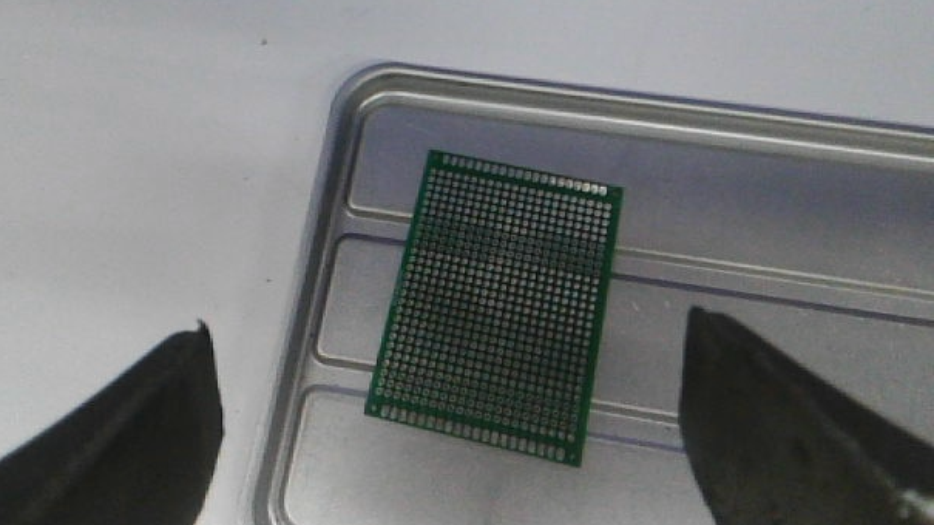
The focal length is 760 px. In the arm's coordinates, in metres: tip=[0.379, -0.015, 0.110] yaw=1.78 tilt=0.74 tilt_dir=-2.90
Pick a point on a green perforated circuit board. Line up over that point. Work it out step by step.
Green perforated circuit board: pixel (496, 314)
Spot straight below the gripper: (465, 424)
Error right in the picture: about 0.010 m
Error up in the picture: about 0.029 m
Picture right, in the arm's axes = (cos(yaw), sin(yaw)) = (cos(1.78), sin(1.78)) = (-0.208, 0.978)
Picture up, in the arm's axes = (-sin(yaw), cos(yaw)) = (-0.978, -0.208)
Move = error right * picture right + error up * picture up = 0.010 * (-0.208, 0.978) + 0.029 * (-0.978, -0.208) = (-0.030, 0.004) m
Goal = tip + move = (0.379, -0.015) + (-0.030, 0.004) = (0.349, -0.011) m
Length of the move = sqrt((-0.030)^2 + 0.004^2) = 0.030 m
Lined up already (within 0.02 m)? 0.030 >= 0.02, so no
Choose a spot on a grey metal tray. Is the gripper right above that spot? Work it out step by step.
Grey metal tray: pixel (785, 221)
Spot straight below the gripper: (465, 424)
Error right in the picture: about 0.097 m
Error up in the picture: about 0.055 m
Picture right, in the arm's axes = (cos(yaw), sin(yaw)) = (cos(1.78), sin(1.78)) = (-0.208, 0.978)
Picture up, in the arm's axes = (-sin(yaw), cos(yaw)) = (-0.978, -0.208)
Move = error right * picture right + error up * picture up = 0.097 * (-0.208, 0.978) + 0.055 * (-0.978, -0.208) = (-0.074, 0.083) m
Goal = tip + move = (0.379, -0.015) + (-0.074, 0.083) = (0.305, 0.068) m
Length of the move = sqrt((-0.074)^2 + 0.083^2) = 0.111 m
Lined up (within 0.02 m)? 0.111 >= 0.02, so no
